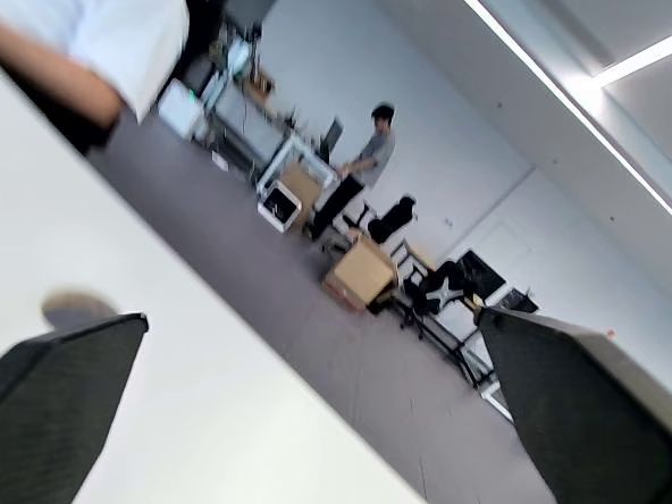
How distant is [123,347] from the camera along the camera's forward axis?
0.279 feet

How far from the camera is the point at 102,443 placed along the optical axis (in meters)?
0.076

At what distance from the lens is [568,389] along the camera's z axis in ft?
0.206

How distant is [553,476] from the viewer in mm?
66

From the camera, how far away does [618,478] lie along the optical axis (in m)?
0.051

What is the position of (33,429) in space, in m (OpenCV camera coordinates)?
(-0.051, 0.030, 0.054)

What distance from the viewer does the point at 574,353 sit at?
6.2 cm

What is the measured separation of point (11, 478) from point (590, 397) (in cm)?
9.5

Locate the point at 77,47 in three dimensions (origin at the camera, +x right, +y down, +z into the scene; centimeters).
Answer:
(-41.6, -33.0, 56.2)

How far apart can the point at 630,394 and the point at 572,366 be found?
0.035 feet

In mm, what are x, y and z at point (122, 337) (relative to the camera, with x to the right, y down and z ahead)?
(-54, 22, 84)

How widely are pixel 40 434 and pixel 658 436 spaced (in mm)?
95

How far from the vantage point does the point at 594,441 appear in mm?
56

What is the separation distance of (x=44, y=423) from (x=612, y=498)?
0.094m

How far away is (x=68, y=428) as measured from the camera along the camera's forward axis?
6.3cm

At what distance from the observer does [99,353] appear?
0.245 feet
